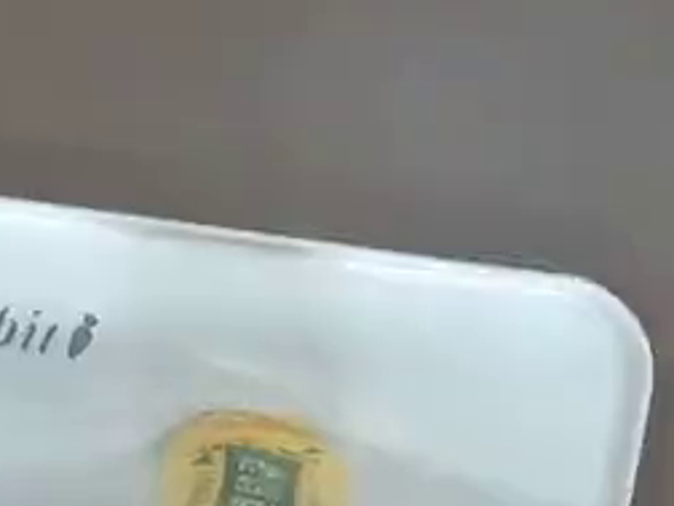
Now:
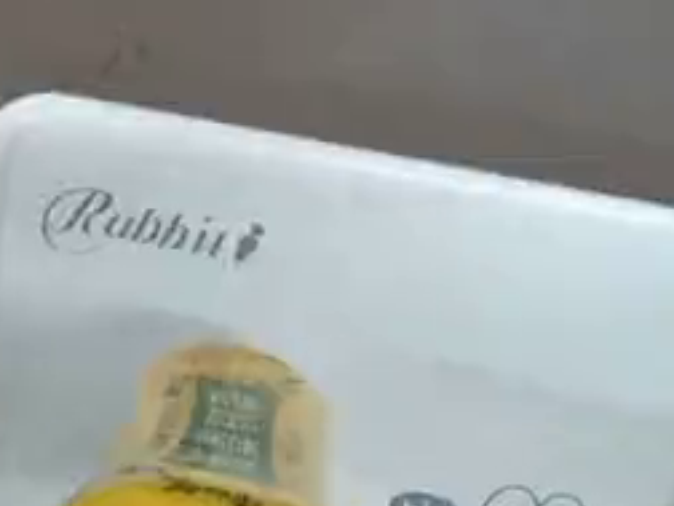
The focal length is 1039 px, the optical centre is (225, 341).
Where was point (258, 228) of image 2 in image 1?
[91, 319]
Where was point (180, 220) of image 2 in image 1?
[7, 314]
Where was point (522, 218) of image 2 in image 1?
[381, 293]
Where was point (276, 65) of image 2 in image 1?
[105, 141]
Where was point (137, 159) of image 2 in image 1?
out of view
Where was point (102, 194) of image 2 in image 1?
out of view
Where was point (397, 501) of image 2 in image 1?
out of view
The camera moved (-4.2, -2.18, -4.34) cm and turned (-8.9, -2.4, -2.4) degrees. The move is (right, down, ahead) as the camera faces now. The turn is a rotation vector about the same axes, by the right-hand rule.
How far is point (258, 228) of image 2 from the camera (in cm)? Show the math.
In image 1: (91, 319)
Lens distortion: small
Corrected for the turn = (91, 319) rotated by (8.9, 2.4, 2.4) degrees = (138, 151)
Parallax in x = 138 - 258 = -120 px
Pixels from centre = 138 - 225 = -87 px
Depth = (focal length * move right - pixels from centre * move ahead) / parallax = (1039 * (-4.2) - (-87) * (-4.34)) / (-120) = (-4363.8 - 377.58) / (-120) = -4741.38 / (-120) = 39.5 cm
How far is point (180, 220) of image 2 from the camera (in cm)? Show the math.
In image 1: (7, 314)
Lens distortion: small
Corrected for the turn = (7, 314) rotated by (8.9, 2.4, 2.4) degrees = (54, 143)
Parallax in x = 54 - 180 = -126 px
Pixels from centre = 54 - 225 = -171 px
Depth = (focal length * move right - pixels from centre * move ahead) / parallax = (1039 * (-4.2) - (-171) * (-4.34)) / (-126) = (-4363.8 - 742.14) / (-126) = -5105.94 / (-126) = 40.5 cm
